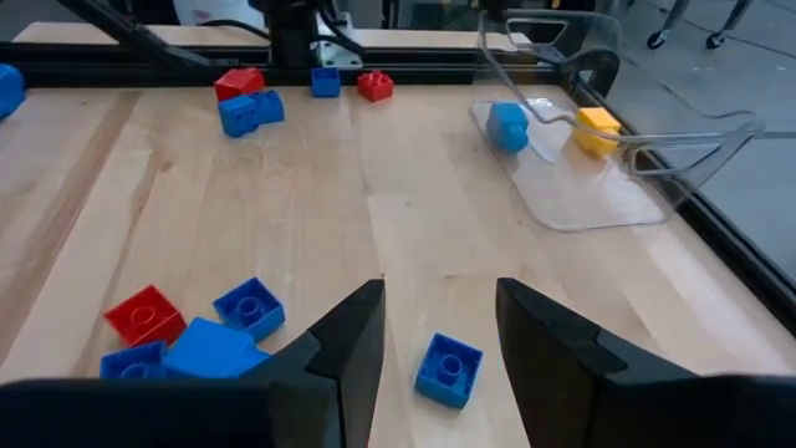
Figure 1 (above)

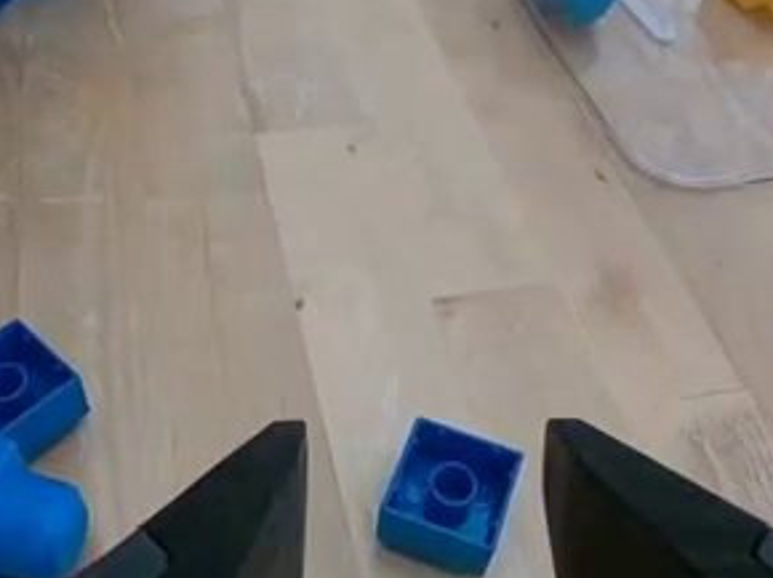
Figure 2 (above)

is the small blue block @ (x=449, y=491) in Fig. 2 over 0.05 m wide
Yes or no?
no
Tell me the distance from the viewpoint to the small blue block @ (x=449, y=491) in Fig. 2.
approx. 0.242 m
